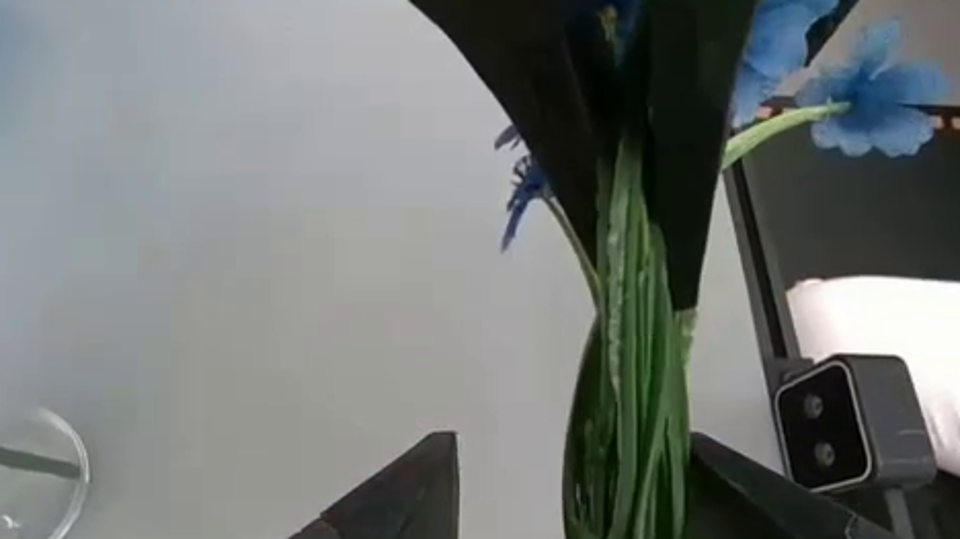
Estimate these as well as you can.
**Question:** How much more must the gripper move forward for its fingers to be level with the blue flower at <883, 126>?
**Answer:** approximately 7.9 centimetres

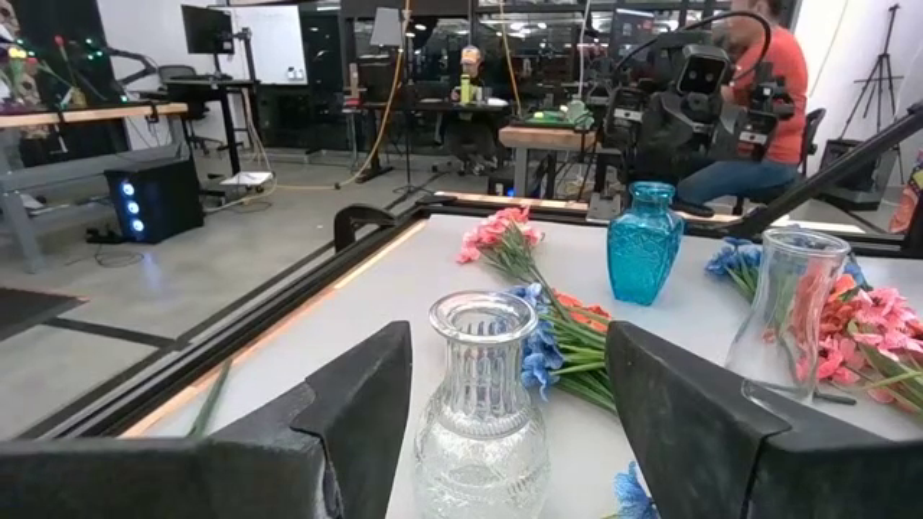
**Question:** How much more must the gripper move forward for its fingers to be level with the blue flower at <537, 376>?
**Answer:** approximately 19.5 centimetres

